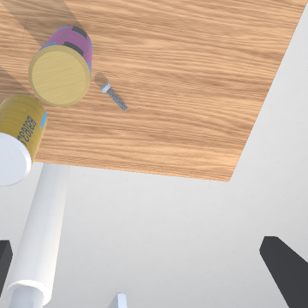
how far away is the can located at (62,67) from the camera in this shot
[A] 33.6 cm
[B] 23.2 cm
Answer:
[B]
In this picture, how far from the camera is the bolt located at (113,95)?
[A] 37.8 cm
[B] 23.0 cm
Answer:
[A]
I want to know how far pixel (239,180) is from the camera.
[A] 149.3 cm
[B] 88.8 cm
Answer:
[A]
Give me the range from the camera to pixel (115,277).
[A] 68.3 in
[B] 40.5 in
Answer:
[A]
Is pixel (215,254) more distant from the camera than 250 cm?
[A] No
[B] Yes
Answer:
[A]
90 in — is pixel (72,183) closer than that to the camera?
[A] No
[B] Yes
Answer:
[B]
